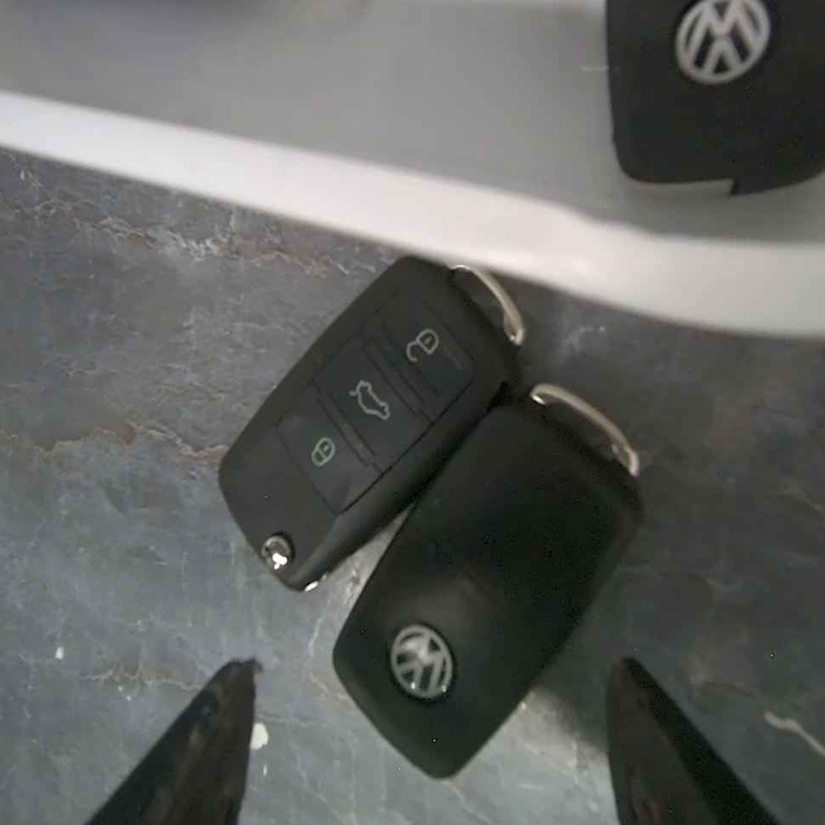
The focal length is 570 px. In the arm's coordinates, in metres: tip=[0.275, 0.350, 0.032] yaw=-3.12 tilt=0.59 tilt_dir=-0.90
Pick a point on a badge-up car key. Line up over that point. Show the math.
Badge-up car key: pixel (487, 588)
Where the gripper would land: (447, 655)
Gap right in the picture: about 0.007 m
Gap up in the picture: about 0.012 m
Picture right, in the arm's axes = (cos(yaw), sin(yaw)) = (cos(-3.12), sin(-3.12)) = (-1.000, -0.022)
Picture up, in the arm's axes = (-sin(yaw), cos(yaw)) = (0.022, -1.000)
Move = gap right * picture right + gap up * picture up = 0.007 * (-1.000, -0.022) + 0.012 * (0.022, -1.000) = (-0.007, -0.012) m
Target = tip + move = (0.275, 0.350) + (-0.007, -0.012) = (0.268, 0.338) m
Distance to move = sqrt((-0.007)^2 + (-0.012)^2) = 0.014 m
Already lined up (within 0.02 m)? 0.014 < 0.02, so yes
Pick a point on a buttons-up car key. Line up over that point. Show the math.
Buttons-up car key: pixel (371, 419)
Where the gripper would land: (447, 655)
Gap right in the picture: about -0.014 m
Gap up in the picture: about 0.037 m
Picture right, in the arm's axes = (cos(yaw), sin(yaw)) = (cos(-3.12), sin(-3.12)) = (-1.000, -0.022)
Picture up, in the arm's axes = (-sin(yaw), cos(yaw)) = (0.022, -1.000)
Move = gap right * picture right + gap up * picture up = -0.014 * (-1.000, -0.022) + 0.037 * (0.022, -1.000) = (0.015, -0.037) m
Target = tip + move = (0.275, 0.350) + (0.015, -0.037) = (0.290, 0.313) m
Distance to move = sqrt(0.015^2 + (-0.037)^2) = 0.040 m
Already lined up (within 0.02 m)? 0.040 >= 0.02, so no
